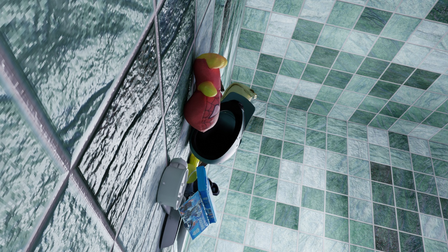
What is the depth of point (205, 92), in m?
0.829
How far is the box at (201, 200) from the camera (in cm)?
107.1
